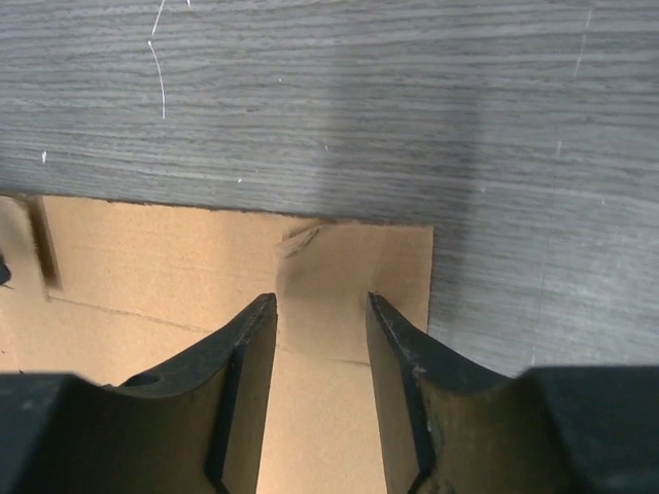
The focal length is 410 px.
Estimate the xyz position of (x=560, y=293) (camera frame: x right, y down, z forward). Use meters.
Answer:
(0.077, 0.014, 0.131)

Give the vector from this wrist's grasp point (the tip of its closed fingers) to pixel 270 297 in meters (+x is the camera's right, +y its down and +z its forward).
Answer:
(-0.016, -0.002, -0.009)

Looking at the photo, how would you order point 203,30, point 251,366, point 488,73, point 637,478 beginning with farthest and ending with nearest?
1. point 203,30
2. point 488,73
3. point 251,366
4. point 637,478

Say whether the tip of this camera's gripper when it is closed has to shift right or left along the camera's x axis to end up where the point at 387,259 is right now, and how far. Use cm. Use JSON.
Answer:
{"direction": "right", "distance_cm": 2.5}

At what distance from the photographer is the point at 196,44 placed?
5.89 inches

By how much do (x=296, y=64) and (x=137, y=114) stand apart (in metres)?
0.075

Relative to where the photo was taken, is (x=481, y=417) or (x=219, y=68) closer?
(x=481, y=417)

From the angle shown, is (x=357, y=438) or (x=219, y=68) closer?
(x=219, y=68)

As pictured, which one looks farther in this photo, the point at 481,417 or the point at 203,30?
the point at 203,30

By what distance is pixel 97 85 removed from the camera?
0.564ft

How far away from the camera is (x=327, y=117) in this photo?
14.0 cm

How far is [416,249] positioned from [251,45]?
93mm

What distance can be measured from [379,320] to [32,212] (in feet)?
0.658

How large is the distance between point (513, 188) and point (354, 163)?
0.172ft

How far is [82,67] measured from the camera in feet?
0.563

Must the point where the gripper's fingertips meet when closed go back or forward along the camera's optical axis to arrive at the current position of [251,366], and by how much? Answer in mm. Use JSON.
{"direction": "back", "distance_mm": 50}

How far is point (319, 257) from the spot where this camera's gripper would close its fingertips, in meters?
0.018

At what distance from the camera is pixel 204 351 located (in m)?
0.092

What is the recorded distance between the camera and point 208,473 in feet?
0.230

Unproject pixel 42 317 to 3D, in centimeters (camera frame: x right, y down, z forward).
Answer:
(-16.7, 3.9, 23.8)

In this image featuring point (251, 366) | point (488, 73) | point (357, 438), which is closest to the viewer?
point (251, 366)

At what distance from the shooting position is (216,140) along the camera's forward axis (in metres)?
0.159

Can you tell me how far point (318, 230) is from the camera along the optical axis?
15.5 centimetres

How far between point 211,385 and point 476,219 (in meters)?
0.100

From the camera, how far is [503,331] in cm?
14.1

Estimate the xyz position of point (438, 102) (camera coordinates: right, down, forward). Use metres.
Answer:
(0.036, -0.047, 0.126)
